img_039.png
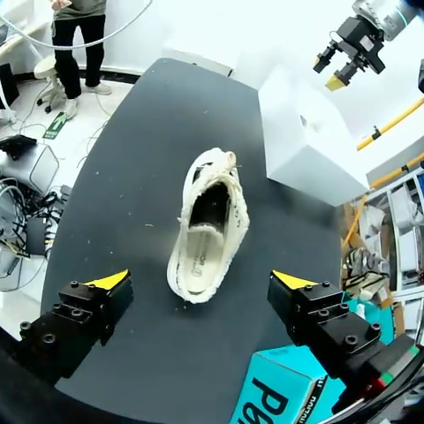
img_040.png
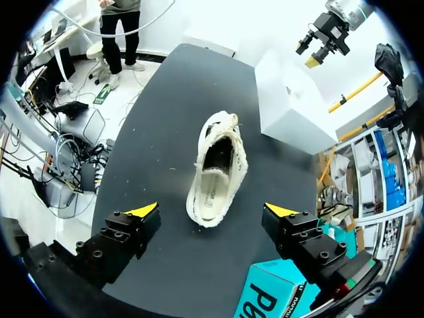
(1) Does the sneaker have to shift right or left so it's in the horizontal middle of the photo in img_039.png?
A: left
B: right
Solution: B
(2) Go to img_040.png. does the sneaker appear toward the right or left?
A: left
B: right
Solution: A
